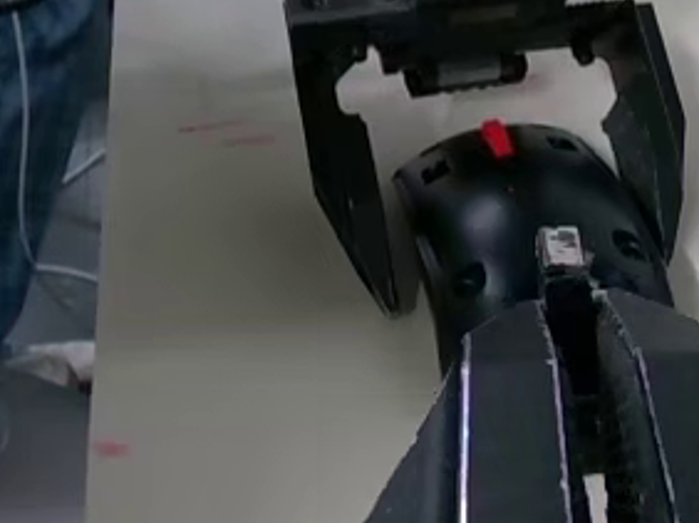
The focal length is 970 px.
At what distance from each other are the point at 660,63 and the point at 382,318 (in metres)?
0.100

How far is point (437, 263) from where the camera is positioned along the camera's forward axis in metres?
0.238

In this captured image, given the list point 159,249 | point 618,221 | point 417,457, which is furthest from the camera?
point 159,249

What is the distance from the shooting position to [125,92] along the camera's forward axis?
333 mm

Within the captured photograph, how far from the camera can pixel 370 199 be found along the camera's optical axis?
24.8 cm

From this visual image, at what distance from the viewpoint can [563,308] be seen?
0.293 feet

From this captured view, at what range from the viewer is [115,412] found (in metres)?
0.247

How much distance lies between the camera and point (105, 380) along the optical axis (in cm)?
25.4

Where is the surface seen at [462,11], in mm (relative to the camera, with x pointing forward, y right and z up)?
(243, 29, 63)

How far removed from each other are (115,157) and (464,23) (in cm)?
12.2

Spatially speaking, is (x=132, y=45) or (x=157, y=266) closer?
(x=157, y=266)

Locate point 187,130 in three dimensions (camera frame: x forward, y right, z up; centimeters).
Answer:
(31.6, -5.0, 4.1)

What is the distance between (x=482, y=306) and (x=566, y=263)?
0.125 metres

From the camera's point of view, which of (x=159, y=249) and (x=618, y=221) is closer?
(x=618, y=221)

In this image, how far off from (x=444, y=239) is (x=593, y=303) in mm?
148

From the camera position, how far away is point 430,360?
9.68 inches

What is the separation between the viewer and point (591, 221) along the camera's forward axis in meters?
0.226
